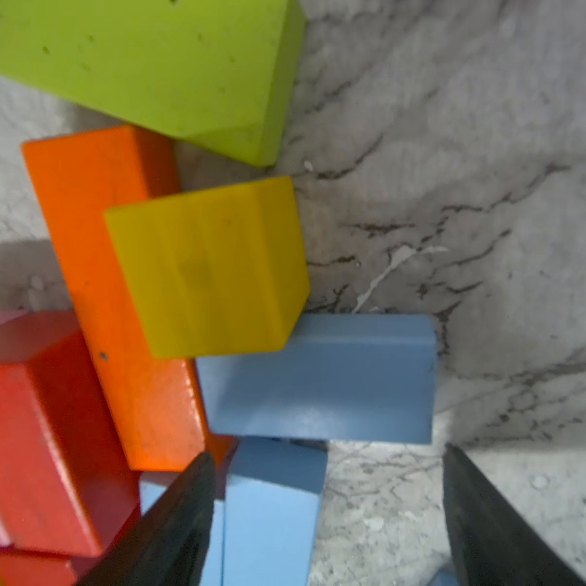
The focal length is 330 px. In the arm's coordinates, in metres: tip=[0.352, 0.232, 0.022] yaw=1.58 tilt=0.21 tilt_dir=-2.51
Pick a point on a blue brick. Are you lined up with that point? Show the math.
Blue brick: pixel (275, 507)
Spot straight below the gripper: (337, 443)
Error right in the picture ≈ -0.017 m
Error up in the picture ≈ -0.012 m
Picture right, in the arm's axes = (cos(yaw), sin(yaw)) = (cos(1.58), sin(1.58)) = (-0.009, 1.000)
Picture up, in the arm's axes = (-sin(yaw), cos(yaw)) = (-1.000, -0.009)
Move = error right × picture right + error up × picture up = -0.017 × (-0.009, 1.000) + (-0.012) × (-1.000, -0.009) = (0.012, -0.017) m
New position = tip + move = (0.352, 0.232) + (0.012, -0.017) = (0.364, 0.215) m
Length of the move = √(0.012² + (-0.017)²) = 0.021 m
Lined up (within 0.02 m)? 0.021 ≥ 0.02, so no
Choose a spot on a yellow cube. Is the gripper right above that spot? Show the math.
Yellow cube: pixel (209, 269)
Spot straight below the gripper: (337, 443)
Error right in the picture ≈ -0.020 m
Error up in the picture ≈ 0.061 m
Picture right, in the arm's axes = (cos(yaw), sin(yaw)) = (cos(1.58), sin(1.58)) = (-0.009, 1.000)
Picture up, in the arm's axes = (-sin(yaw), cos(yaw)) = (-1.000, -0.009)
Move = error right × picture right + error up × picture up = -0.020 × (-0.009, 1.000) + 0.061 × (-1.000, -0.009) = (-0.061, -0.021) m
New position = tip + move = (0.352, 0.232) + (-0.061, -0.021) = (0.291, 0.211) m
Length of the move = √((-0.061)² + (-0.021)²) = 0.065 m
Lined up (within 0.02 m)? 0.065 ≥ 0.02, so no
